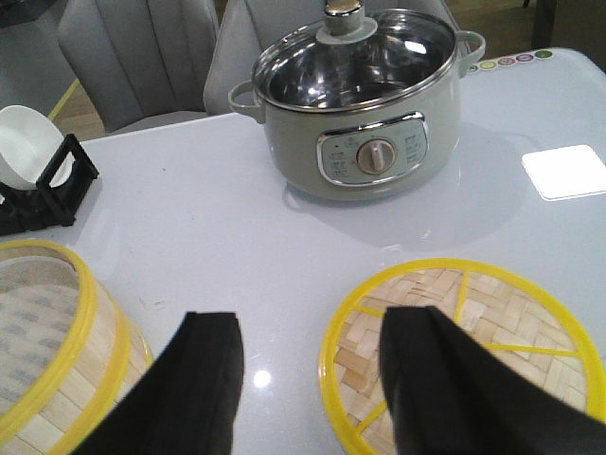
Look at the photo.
deeper of the surface at (x=455, y=91) and the surface at (x=162, y=51):
The surface at (x=162, y=51)
distance between the surface at (x=296, y=367) and the surface at (x=400, y=351):
36 cm
the surface at (x=183, y=100) / the surface at (x=514, y=182) distance:
119 cm
the surface at (x=514, y=182) vs the surface at (x=183, y=100) closest:
The surface at (x=514, y=182)
farther one between the surface at (x=400, y=351) and the surface at (x=391, y=218):
The surface at (x=391, y=218)
the surface at (x=296, y=367) distance from lens:
44 cm
